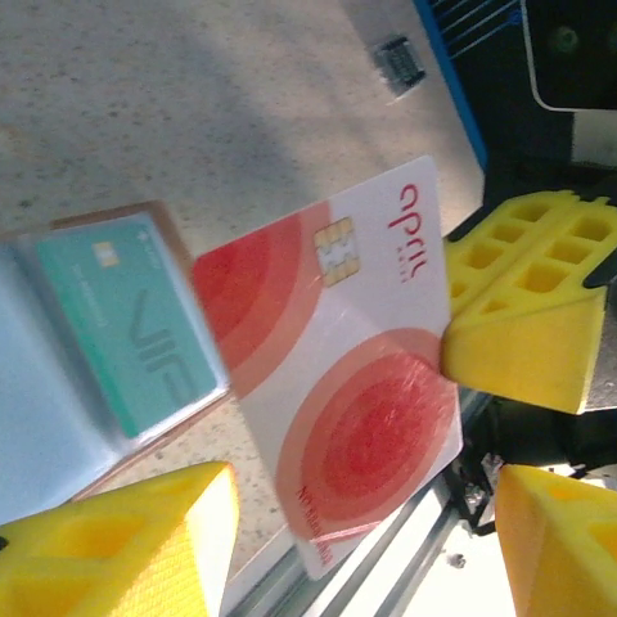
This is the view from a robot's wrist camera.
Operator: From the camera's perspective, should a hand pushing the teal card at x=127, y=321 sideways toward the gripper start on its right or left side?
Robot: Left.
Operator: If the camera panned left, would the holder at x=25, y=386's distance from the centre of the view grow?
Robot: No.
